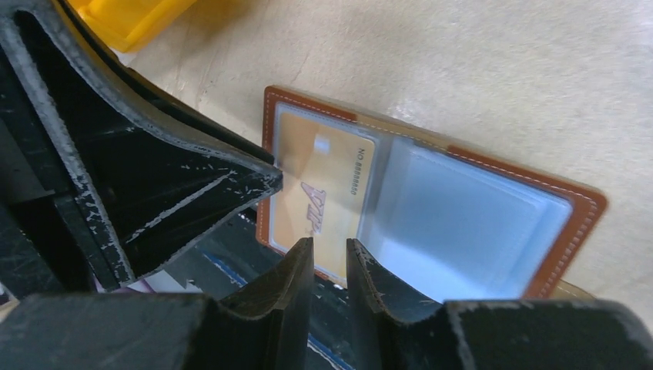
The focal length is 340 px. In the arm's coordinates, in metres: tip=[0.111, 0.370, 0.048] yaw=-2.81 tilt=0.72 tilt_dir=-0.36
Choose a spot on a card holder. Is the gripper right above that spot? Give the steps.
Card holder: pixel (470, 223)
Spot straight below the gripper: (359, 224)
Gap right in the picture: about 0.052 m
Gap up in the picture: about 0.015 m
Picture right, in the arm's axes = (cos(yaw), sin(yaw)) = (cos(-2.81), sin(-2.81)) = (-0.946, -0.326)
Picture up, in the arm's axes = (-sin(yaw), cos(yaw)) = (0.326, -0.946)
Move = gap right * picture right + gap up * picture up = 0.052 * (-0.946, -0.326) + 0.015 * (0.326, -0.946) = (-0.044, -0.031) m
New position = tip + move = (0.111, 0.370) + (-0.044, -0.031) = (0.067, 0.339) m
Distance to move = sqrt((-0.044)^2 + (-0.031)^2) = 0.054 m
Lined up (within 0.02 m)? 0.054 >= 0.02, so no
